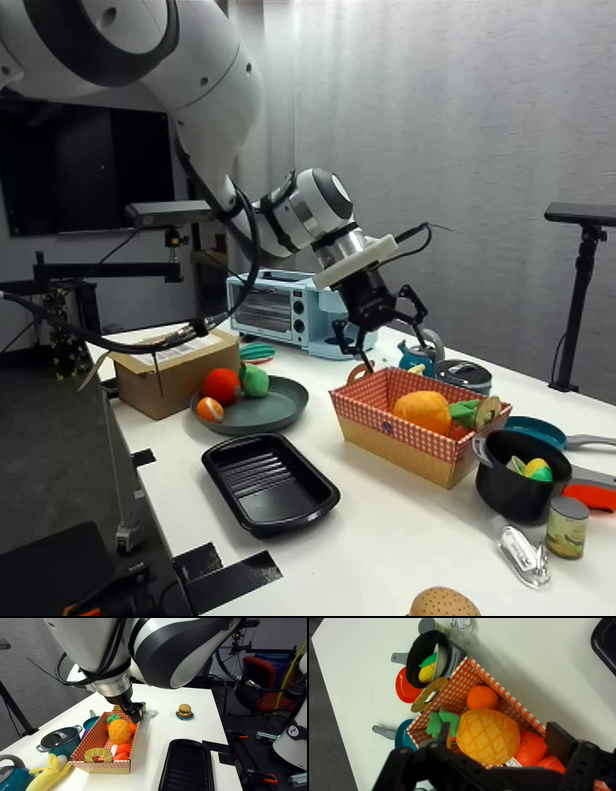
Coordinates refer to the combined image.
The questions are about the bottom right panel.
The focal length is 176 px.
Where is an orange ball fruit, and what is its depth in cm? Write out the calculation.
Location: (482, 697)
Edges: (466, 697), (498, 697)
Apparent size = 498 − 466 = 32 px
True size ≈ 5.7 cm
Depth = focal length × true size ÷ apparent size = 176 × 5.7 ÷ 32 = 31.4 cm
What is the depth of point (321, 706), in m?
1.193
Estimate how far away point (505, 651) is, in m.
0.354
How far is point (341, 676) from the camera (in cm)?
63.4
